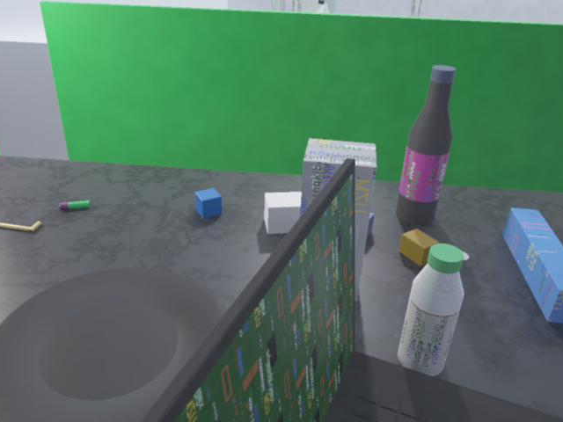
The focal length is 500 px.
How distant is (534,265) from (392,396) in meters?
0.292

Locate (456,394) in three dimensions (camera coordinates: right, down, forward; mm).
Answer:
(165, 174, 477)

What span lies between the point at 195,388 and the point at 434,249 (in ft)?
1.014

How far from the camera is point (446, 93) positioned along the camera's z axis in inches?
27.03

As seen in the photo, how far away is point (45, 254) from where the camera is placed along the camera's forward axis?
664mm

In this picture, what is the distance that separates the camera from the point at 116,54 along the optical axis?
1.161 metres

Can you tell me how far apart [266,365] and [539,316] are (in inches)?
17.36

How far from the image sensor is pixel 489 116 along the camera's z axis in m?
1.171

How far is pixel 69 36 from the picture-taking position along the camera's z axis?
3.763 ft

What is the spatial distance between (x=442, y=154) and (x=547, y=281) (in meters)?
0.220

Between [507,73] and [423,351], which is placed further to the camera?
[507,73]

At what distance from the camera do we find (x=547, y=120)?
1167 mm

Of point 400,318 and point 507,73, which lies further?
point 507,73

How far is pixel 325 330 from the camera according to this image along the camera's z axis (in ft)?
1.327

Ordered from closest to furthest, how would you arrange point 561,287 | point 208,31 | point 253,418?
point 253,418 → point 561,287 → point 208,31

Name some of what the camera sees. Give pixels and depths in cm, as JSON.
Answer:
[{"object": "box", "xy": [548, 268], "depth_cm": 60.3}, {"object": "block", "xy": [208, 202], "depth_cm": 75.4}, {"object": "hex key", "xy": [19, 228], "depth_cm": 71.0}]

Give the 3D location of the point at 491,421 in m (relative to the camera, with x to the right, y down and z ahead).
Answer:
(0.188, 0.189, 0.452)

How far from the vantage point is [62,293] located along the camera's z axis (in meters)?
0.578
